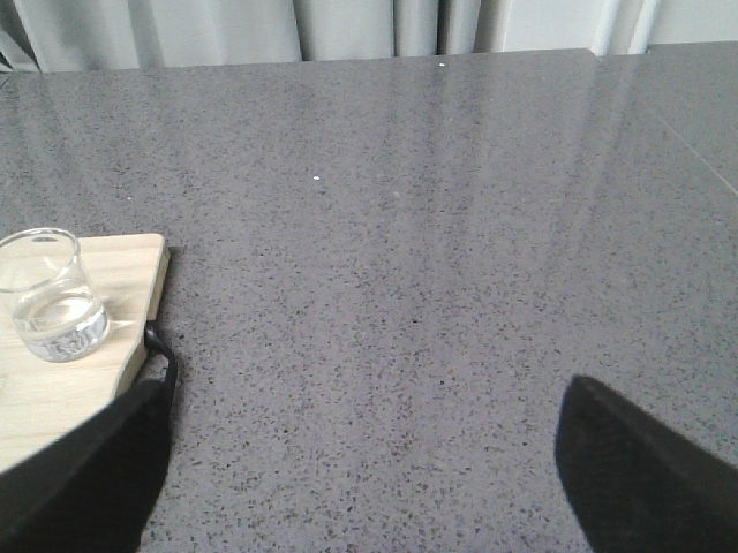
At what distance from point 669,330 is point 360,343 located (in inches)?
7.71

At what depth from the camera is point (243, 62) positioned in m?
0.662

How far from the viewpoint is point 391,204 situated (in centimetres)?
45.8

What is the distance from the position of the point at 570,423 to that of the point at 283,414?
225 millimetres

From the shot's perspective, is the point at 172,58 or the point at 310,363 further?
the point at 172,58

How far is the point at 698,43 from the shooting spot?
72.2 centimetres

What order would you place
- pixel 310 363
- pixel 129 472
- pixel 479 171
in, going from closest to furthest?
pixel 129 472 → pixel 310 363 → pixel 479 171

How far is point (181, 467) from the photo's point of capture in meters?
0.288

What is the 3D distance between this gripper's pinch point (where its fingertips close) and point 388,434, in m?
0.194

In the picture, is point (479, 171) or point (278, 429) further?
point (479, 171)

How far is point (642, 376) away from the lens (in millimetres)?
333

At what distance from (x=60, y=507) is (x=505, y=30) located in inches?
28.16

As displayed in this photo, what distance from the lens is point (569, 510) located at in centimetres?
27.3

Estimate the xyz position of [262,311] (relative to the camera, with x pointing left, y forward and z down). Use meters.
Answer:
(0.073, 0.368, 0.031)

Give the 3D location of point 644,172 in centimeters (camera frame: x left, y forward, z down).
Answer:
(-23.6, 49.7, -8.1)

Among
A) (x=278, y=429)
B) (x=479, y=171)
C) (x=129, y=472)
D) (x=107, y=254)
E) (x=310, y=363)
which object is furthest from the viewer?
(x=479, y=171)

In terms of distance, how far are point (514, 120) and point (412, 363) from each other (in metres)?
0.327

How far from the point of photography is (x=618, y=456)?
0.093 meters

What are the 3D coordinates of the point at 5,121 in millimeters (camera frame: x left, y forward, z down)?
(358, 553, -139)

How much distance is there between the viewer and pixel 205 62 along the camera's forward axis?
0.661 metres

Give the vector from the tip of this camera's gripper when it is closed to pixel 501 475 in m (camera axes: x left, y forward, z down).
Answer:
(-0.064, 0.169, 0.075)

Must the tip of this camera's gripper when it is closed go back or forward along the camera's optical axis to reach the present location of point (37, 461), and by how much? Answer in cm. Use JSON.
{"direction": "back", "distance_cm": 3.6}

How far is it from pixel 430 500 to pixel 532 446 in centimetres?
6.3

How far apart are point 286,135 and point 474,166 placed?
180 mm

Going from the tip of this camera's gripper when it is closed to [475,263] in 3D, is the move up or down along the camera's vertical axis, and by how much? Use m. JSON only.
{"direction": "up", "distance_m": 0.033}

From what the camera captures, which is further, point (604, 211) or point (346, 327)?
point (604, 211)

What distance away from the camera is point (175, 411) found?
312mm
